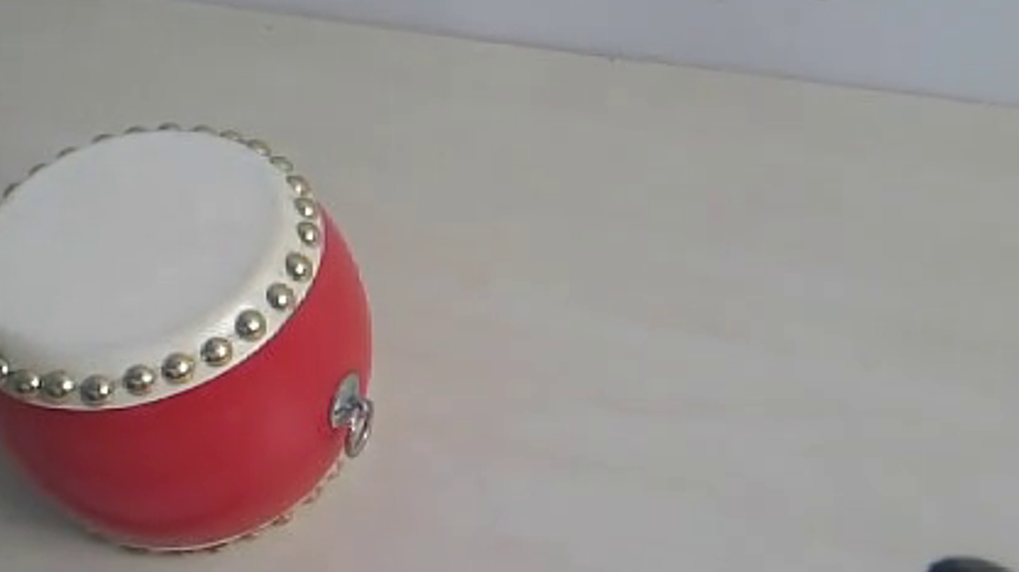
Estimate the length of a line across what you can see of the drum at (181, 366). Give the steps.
Real span ~ 14.5 cm
Opposite edges: (81, 149), (256, 529)
Span in the image = sqrt((256 - 81)**2 + (529 - 149)**2) = 418 px
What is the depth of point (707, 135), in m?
0.551
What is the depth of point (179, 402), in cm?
36.4
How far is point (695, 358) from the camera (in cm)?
46.7
